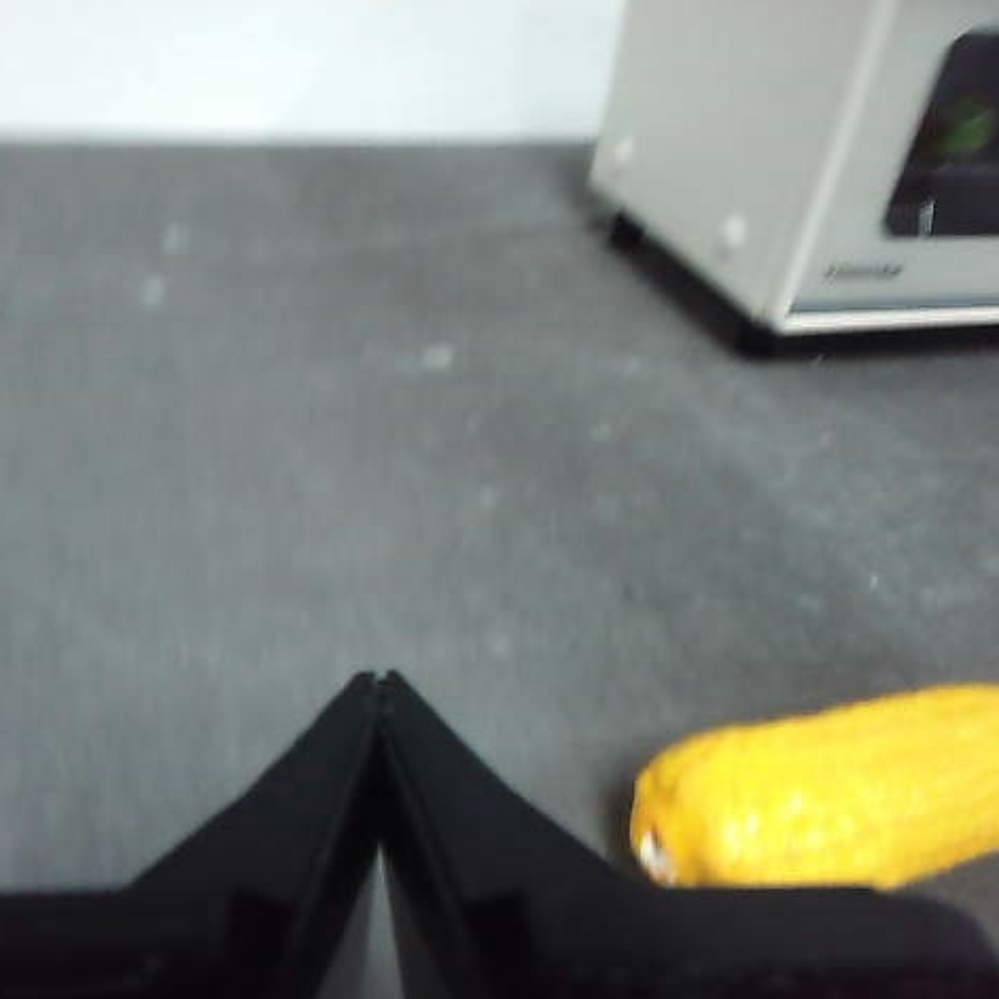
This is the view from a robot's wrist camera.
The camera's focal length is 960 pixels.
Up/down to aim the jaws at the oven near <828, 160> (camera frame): up
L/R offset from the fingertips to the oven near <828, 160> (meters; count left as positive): -0.19
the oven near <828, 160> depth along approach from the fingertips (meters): 0.32
